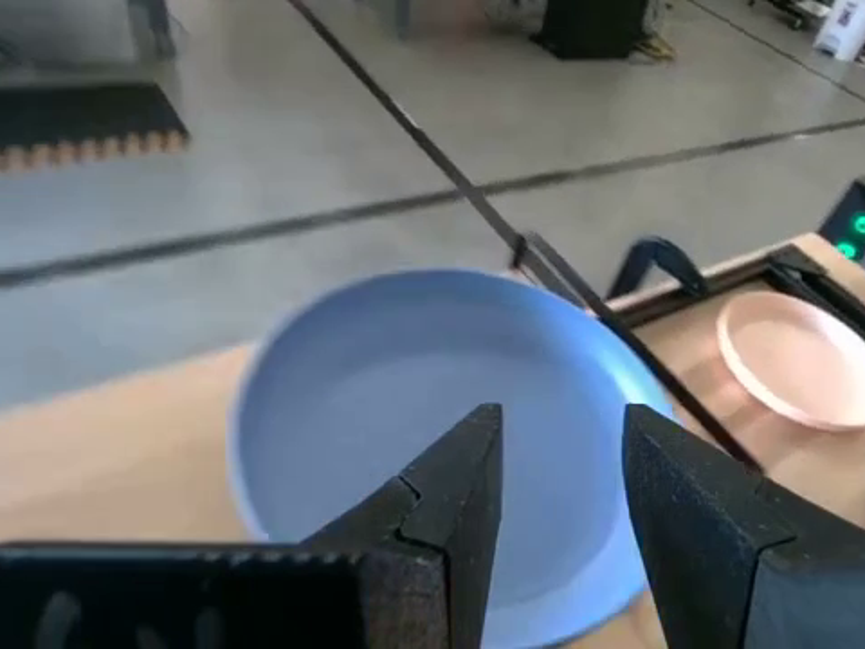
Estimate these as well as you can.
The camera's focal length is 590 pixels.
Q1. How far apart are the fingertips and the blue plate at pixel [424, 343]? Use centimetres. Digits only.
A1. 19.9

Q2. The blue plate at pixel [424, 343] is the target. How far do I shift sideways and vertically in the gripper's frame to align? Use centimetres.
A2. 5.8 to the left; 5.3 down

